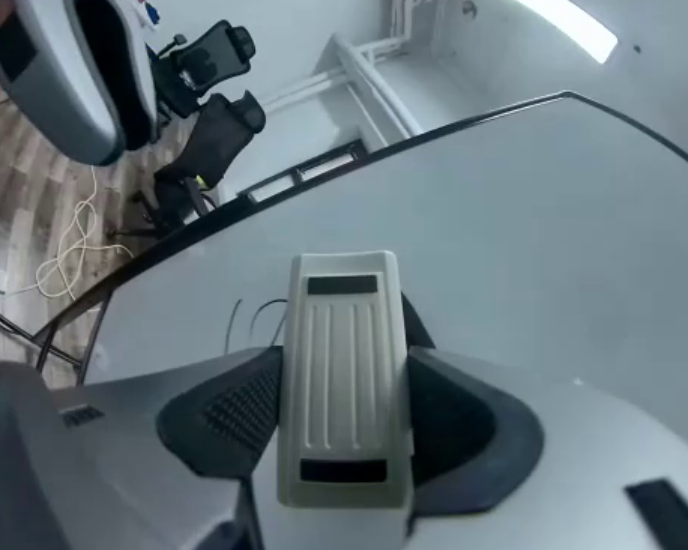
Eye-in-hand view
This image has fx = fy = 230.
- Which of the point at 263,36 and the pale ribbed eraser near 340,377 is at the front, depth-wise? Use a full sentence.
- From the camera's viewpoint, the closer of the point at 263,36 and the pale ribbed eraser near 340,377 is the pale ribbed eraser near 340,377.
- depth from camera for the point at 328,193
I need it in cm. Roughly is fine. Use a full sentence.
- Looking through the camera, the point at 328,193 is about 24 centimetres away.
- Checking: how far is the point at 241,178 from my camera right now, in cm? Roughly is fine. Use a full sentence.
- The point at 241,178 appears at a camera distance of 236 centimetres.
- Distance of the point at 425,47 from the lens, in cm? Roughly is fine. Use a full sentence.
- As far as I can tell, the point at 425,47 is 190 centimetres from the camera.
